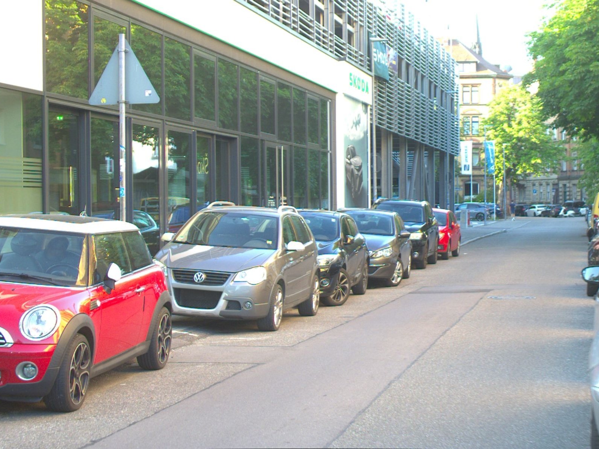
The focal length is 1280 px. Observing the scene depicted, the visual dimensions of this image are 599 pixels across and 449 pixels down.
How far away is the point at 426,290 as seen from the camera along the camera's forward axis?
23858mm

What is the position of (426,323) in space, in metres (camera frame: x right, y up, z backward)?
(1.67, -1.28, -16.79)

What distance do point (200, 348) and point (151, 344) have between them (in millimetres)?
2241

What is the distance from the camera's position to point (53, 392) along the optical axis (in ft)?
31.4

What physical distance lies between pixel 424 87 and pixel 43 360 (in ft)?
159

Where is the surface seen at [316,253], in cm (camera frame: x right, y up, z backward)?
(23, -39, -1742)

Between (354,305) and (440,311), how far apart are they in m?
2.05

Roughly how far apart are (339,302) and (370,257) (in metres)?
2.17

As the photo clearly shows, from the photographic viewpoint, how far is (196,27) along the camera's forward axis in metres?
24.5

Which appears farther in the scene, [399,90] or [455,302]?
[399,90]

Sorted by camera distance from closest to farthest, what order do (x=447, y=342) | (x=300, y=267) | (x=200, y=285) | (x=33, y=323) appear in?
(x=33, y=323), (x=447, y=342), (x=200, y=285), (x=300, y=267)

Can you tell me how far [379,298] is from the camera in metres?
21.6

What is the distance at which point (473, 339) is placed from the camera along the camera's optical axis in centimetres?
1452

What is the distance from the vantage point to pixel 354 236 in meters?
20.8

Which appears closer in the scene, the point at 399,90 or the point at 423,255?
the point at 423,255

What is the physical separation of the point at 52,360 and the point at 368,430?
7.88ft

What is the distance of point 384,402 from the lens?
32.8 ft

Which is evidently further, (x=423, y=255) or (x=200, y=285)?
(x=423, y=255)

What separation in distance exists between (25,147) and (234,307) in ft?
125

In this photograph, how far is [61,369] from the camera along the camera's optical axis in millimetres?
9595

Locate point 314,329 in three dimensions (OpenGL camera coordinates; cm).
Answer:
(19, -132, -1627)

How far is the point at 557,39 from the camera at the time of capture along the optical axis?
4713 cm

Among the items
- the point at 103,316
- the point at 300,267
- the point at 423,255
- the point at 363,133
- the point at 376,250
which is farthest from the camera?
the point at 363,133
